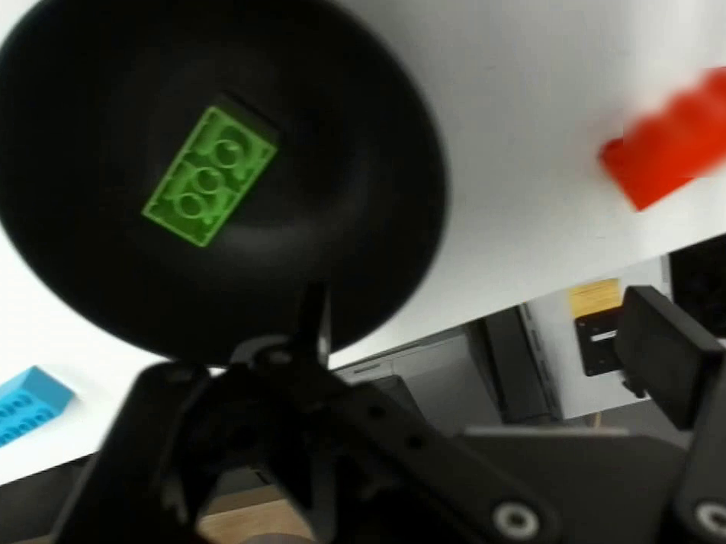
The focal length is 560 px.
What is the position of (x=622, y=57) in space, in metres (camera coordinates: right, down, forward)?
(0.112, -0.093, 0.241)

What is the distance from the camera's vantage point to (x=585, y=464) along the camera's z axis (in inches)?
3.45

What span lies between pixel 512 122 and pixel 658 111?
6.6 centimetres

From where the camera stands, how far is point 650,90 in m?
0.250

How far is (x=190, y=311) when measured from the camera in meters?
0.266

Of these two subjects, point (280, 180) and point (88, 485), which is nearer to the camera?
point (88, 485)

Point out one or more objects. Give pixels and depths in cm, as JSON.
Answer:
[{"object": "black bowl", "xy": [352, 188], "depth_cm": 26.7}]

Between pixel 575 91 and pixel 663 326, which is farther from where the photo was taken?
pixel 575 91

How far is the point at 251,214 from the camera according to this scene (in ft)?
0.918

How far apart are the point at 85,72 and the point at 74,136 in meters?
0.029

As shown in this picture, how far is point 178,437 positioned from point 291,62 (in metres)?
0.185

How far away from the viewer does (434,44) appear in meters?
0.238

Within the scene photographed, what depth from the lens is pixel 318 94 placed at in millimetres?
244

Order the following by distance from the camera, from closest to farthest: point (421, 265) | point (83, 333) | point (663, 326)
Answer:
1. point (663, 326)
2. point (421, 265)
3. point (83, 333)

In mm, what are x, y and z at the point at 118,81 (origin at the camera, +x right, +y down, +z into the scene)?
(-99, -77, 228)

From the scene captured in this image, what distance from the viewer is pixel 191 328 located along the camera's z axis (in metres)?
0.261

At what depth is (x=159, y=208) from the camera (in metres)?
0.255

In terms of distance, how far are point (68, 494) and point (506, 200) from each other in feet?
5.758
